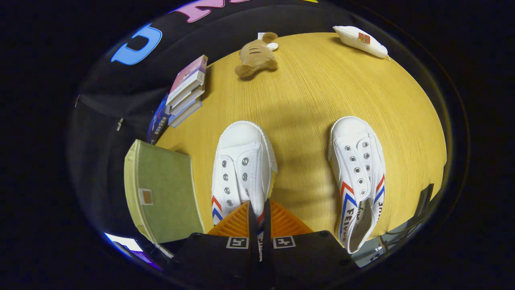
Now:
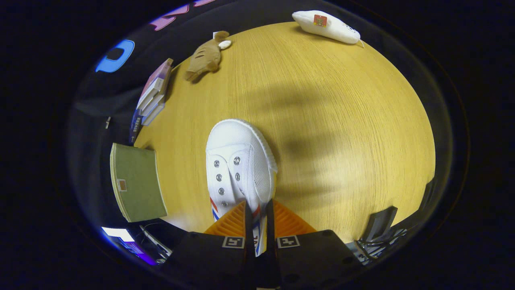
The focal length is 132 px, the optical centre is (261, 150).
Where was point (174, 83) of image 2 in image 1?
[212, 81]
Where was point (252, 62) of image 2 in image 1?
[316, 66]
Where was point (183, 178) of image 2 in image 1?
hidden
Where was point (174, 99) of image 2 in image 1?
[216, 97]
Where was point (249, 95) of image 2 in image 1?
[328, 94]
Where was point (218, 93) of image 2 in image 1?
[290, 90]
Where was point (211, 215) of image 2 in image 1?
hidden
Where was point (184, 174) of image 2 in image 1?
hidden
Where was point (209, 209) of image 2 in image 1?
hidden
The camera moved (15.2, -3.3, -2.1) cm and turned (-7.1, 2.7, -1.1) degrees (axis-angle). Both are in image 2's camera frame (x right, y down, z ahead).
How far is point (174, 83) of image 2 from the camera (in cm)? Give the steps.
In image 1: (212, 81)
Lens distortion: too large to triangulate
Estimated depth ≈ 38.9 cm
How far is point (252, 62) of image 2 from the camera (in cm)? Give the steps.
In image 1: (316, 66)
Lens distortion: too large to triangulate
Estimated depth ≈ 24.0 cm
